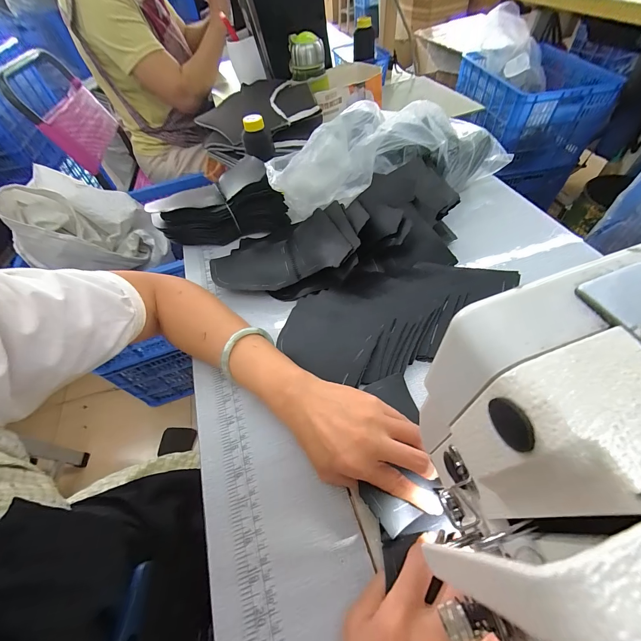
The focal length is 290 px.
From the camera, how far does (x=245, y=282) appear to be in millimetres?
379

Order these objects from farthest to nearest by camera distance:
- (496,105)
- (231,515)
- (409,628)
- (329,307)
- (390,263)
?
1. (496,105)
2. (390,263)
3. (329,307)
4. (231,515)
5. (409,628)

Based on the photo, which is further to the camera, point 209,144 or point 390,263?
point 209,144

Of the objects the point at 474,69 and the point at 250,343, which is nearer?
the point at 250,343

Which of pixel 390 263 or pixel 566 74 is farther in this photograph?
pixel 566 74

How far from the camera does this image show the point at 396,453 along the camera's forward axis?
0.222 meters

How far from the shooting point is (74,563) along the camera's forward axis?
193 mm

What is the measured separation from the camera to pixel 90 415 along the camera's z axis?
107.1 centimetres

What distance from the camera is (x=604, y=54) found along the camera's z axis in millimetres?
1408

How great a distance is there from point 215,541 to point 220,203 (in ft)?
1.305

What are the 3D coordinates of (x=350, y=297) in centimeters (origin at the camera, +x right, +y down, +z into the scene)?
(3.7, -2.8, 35.8)

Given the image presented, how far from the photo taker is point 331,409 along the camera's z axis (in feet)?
0.819

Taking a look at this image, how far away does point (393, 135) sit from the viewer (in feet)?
1.201

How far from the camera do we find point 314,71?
1.826 feet

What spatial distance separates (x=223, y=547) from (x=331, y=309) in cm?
24.9

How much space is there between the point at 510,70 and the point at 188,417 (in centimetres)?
200.0

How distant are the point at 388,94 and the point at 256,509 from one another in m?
0.932

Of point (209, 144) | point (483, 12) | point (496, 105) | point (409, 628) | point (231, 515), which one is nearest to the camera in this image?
point (409, 628)

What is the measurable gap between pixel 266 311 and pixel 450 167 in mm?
324

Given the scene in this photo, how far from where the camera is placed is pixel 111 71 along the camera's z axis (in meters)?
0.794

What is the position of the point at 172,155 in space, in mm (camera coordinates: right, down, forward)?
(-473, -529, 934)

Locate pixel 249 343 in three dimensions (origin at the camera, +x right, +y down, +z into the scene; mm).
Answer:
(-71, 24, 293)

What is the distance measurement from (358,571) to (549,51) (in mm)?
1979
